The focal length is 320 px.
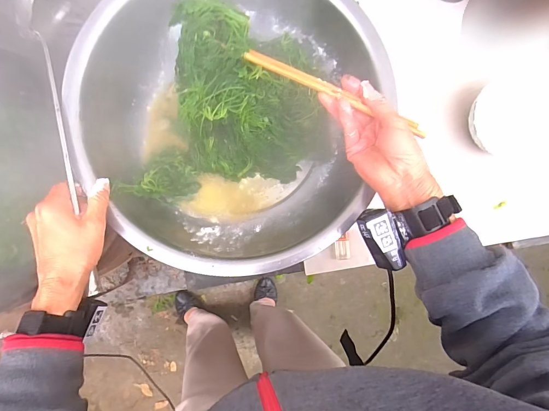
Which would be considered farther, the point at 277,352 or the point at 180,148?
the point at 277,352

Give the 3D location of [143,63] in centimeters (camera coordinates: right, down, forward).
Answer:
(-19.9, -21.7, 48.3)

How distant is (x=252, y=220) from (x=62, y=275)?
26.7 centimetres

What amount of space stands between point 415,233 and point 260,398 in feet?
0.737

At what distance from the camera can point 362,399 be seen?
22.3 centimetres

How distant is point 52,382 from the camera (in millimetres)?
290

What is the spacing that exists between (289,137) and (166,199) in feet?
0.706

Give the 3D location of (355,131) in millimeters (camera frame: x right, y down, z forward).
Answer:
(94, -85, 368)

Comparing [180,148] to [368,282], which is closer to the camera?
[180,148]

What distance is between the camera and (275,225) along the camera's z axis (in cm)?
50.2

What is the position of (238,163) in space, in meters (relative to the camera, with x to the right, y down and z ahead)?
(-0.055, -0.064, 0.486)

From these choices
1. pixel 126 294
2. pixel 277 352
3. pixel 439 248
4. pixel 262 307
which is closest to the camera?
pixel 439 248

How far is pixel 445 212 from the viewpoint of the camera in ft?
1.096

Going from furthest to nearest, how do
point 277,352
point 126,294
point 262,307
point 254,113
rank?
point 126,294
point 262,307
point 277,352
point 254,113

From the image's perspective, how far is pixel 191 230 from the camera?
48.5cm

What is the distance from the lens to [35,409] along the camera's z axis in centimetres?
27.1

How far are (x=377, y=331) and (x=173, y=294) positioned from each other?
0.890 meters

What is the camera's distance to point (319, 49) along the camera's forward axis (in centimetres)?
49.4

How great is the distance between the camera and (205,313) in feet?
4.026

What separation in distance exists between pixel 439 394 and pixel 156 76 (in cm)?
53.0

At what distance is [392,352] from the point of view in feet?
4.694

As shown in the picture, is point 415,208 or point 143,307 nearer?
point 415,208

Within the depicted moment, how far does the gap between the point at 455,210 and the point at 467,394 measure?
193mm
